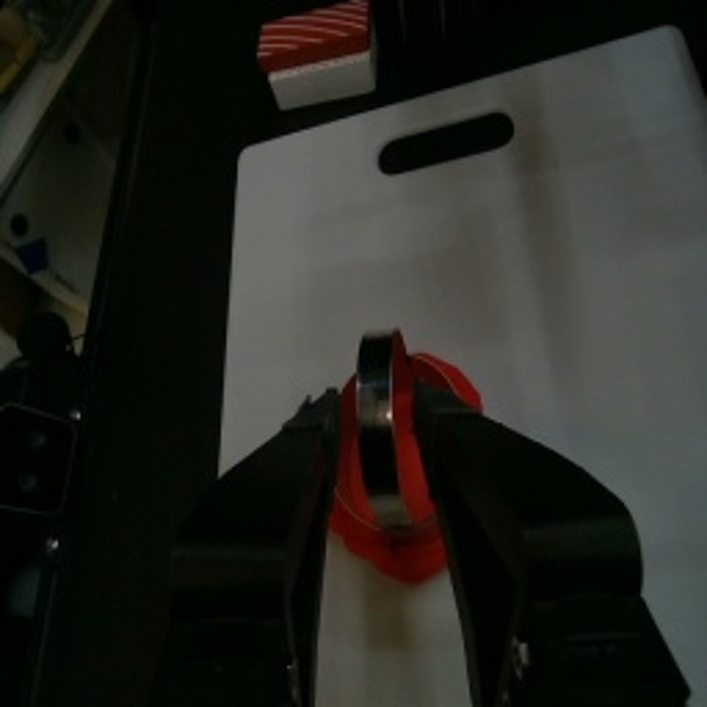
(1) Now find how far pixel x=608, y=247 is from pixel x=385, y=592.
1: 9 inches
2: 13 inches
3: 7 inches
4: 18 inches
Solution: 3
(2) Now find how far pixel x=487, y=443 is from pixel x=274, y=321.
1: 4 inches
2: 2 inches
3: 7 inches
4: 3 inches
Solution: 3
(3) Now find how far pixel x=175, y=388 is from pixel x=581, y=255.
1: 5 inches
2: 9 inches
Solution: 2
